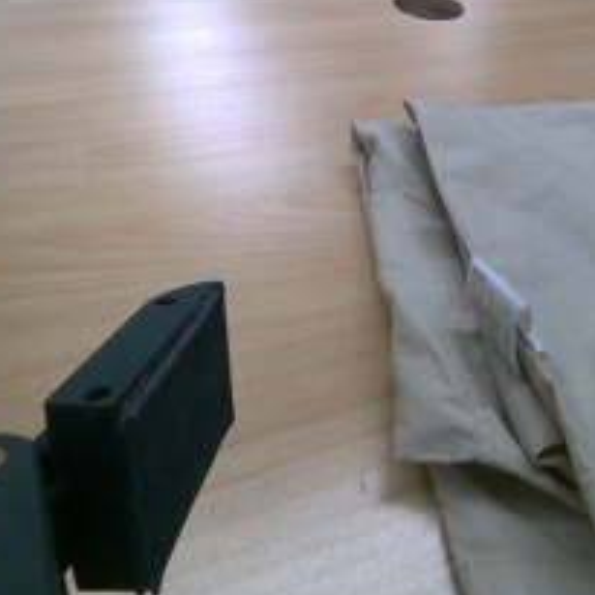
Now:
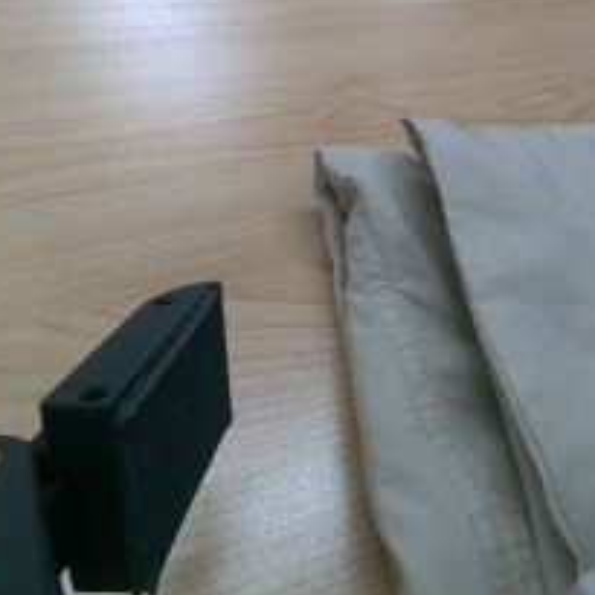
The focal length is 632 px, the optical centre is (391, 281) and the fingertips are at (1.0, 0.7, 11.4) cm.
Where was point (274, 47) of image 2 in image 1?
[323, 83]
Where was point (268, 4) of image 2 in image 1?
[316, 60]
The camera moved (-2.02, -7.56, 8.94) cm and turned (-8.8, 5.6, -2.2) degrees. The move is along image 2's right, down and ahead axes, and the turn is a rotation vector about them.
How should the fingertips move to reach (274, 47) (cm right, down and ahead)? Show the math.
Match in image 1: (323, 83)
Lens distortion: small
Without the rotation = (323, 83) rotated by (8.8, -5.6, 2.2) degrees = (263, -38)
Parallax in y = -38 − 47 = -85 px
Pixels from centre = -38 − 281 = -319 px
Depth = (focal length × move down − pixels from centre × move ahead) / parallax = (632 × (-7.56) − (-319) × 8.94) / (-85) = (-4777.92 − (-2851.86)) / (-85) = -1926.06 / (-85) = 22.7 cm
Right of the camera = (x − centre x) × depth / focal length = (274 − 391) × 22.7 / 632 = -4.2 cm
Down from the camera = (y − centre y) × depth / focal length = (47 − 281) × 22.7 / 632 = -8.4 cm
From the fingertips = (right, down, depth) − fingertips = (-4.2, -8.4, 22.7) − (1.0, 0.7, 11.4) = (-5.2, -9.1, 11.3) cm
Between the fingers? no
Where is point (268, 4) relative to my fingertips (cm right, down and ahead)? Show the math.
Match in image 1: (316, 60)
Lens distortion: small
Without the rotation = (316, 60) rotated by (8.8, -5.6, 2.2) degrees = (256, -65)
Parallax in y = -65 − 4 = -69 px
Pixels from centre = -65 − 281 = -346 px
Depth = (focal length × move down − pixels from centre × move ahead) / parallax = (632 × (-7.56) − (-346) × 8.94) / (-69) = (-4777.92 − (-3093.24)) / (-69) = -1684.68 / (-69) = 24.4 cm
Right of the camera = (x − centre x) × depth / focal length = (268 − 391) × 24.4 / 632 = -4.7 cm
Down from the camera = (y − centre y) × depth / focal length = (4 − 281) × 24.4 / 632 = -10.7 cm
From the fingertips = (right, down, depth) − fingertips = (-4.7, -10.7, 24.4) − (1.0, 0.7, 11.4) = (-5.7, -11.4, 13.0) cm
Between the fingers? no
